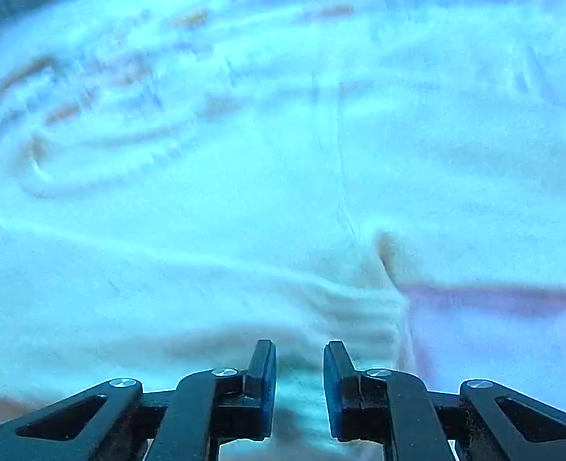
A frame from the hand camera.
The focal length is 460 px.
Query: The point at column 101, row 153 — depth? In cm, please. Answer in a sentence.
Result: Its depth is about 32.1 centimeters.
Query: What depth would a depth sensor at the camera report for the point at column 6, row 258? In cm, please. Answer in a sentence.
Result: The point at column 6, row 258 sits about 26.0 centimeters away.
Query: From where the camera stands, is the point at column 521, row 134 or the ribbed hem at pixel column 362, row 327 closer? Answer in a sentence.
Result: The ribbed hem at pixel column 362, row 327 is closer to the camera.
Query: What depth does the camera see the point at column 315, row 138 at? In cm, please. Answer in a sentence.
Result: It's about 26.7 centimeters away.
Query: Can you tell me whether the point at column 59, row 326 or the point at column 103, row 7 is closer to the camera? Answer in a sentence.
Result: The point at column 59, row 326 is closer to the camera.
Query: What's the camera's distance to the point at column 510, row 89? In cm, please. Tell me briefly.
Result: Roughly 26.2 centimeters from the viewpoint.
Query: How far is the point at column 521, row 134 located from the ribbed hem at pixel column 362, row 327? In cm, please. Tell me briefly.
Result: Close to 14.9 centimeters.
